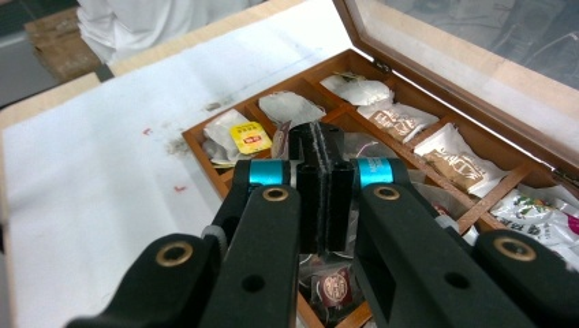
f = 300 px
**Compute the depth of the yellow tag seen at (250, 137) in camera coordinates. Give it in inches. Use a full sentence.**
In camera coordinates, the yellow tag seen at (250, 137) has a depth of 9.7 inches.

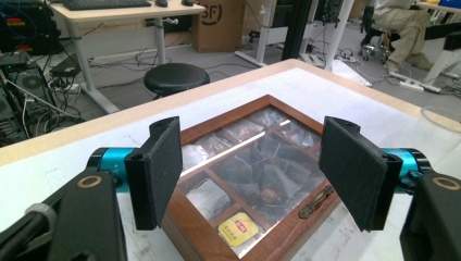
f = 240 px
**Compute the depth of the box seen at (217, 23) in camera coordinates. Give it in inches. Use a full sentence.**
In camera coordinates, the box seen at (217, 23) has a depth of 99.4 inches.

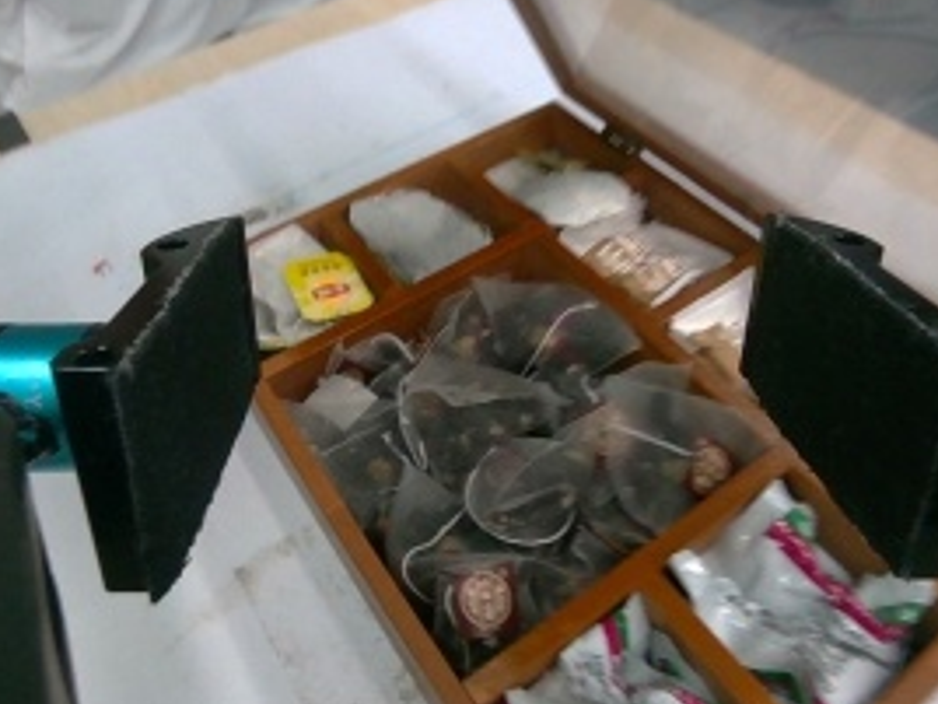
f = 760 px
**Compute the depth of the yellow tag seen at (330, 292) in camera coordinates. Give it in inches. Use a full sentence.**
In camera coordinates, the yellow tag seen at (330, 292) has a depth of 11.5 inches.

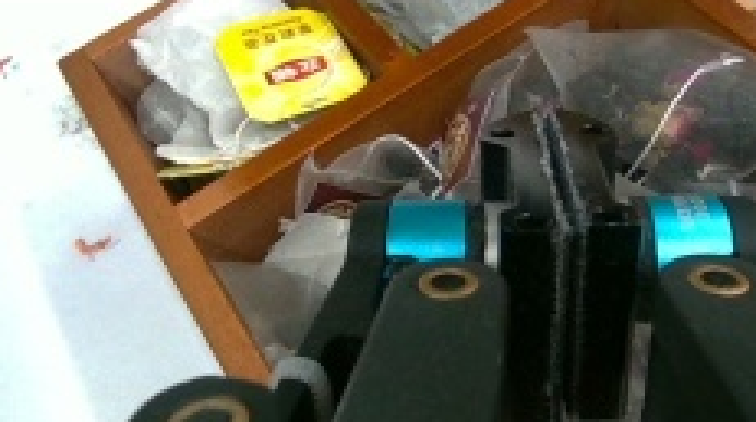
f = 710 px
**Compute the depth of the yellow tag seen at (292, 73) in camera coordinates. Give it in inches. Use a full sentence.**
In camera coordinates, the yellow tag seen at (292, 73) has a depth of 6.5 inches.

